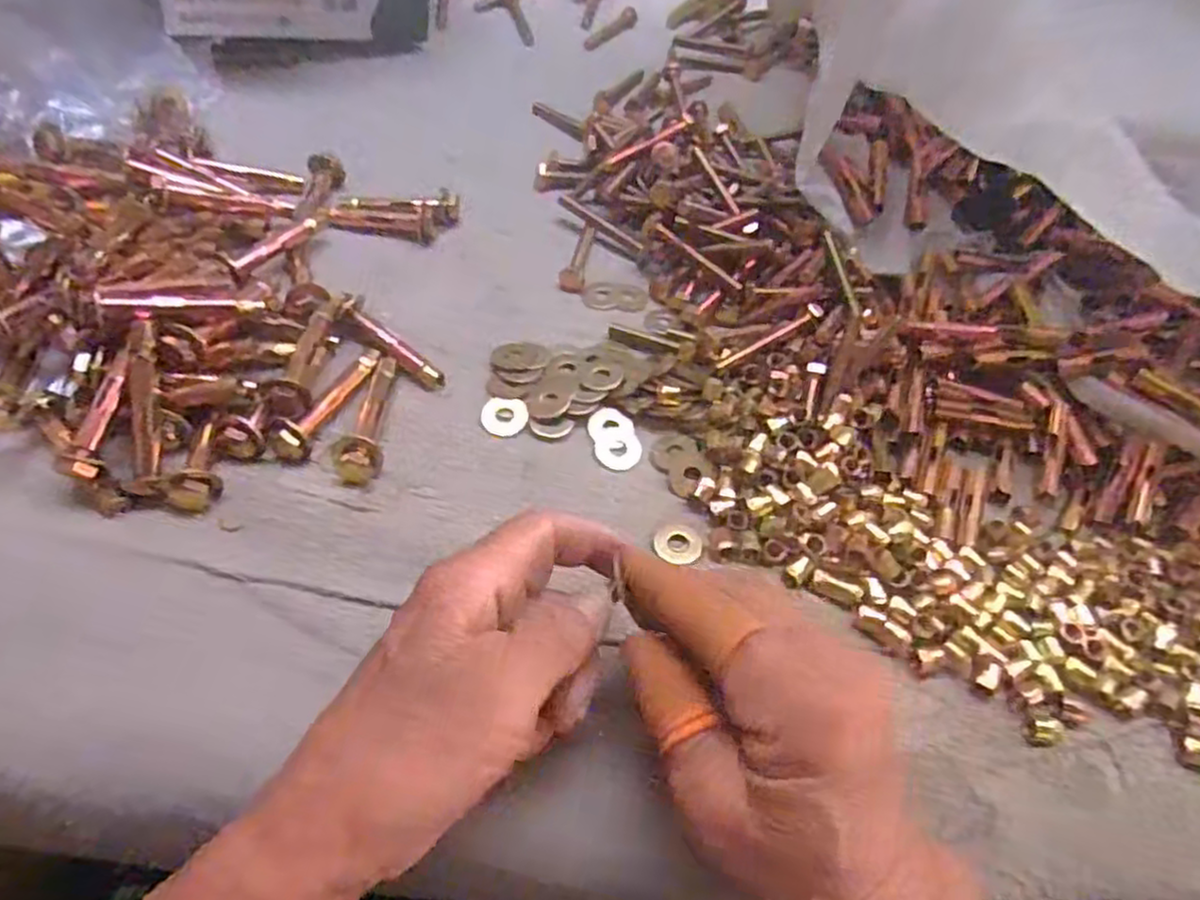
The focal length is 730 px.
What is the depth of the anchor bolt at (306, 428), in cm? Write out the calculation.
Opposite edges: (270, 451), (380, 358)
Physical span ≈ 6.2 cm
Span in pixels = √((380 - 270)² + (451 - 358)²) = 144 px
Depth = focal length × physical span / span in pixels = 730 × 6.2 / 144 = 31.4 cm
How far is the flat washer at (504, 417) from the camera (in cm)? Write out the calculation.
Opposite edges: (479, 417), (529, 417)
Physical span ≈ 2.3 cm
Span in pixels = 529 - 479 = 50 px
Depth = focal length × physical span / span in pixels = 730 × 2.3 / 50 = 33.6 cm
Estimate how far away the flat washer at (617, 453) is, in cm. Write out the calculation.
Opposite edges: (593, 450), (642, 450)
Physical span ≈ 2.3 cm
Span in pixels = 642 - 593 = 49 px
Depth = focal length × physical span / span in pixels = 730 × 2.3 / 49 = 34.3 cm
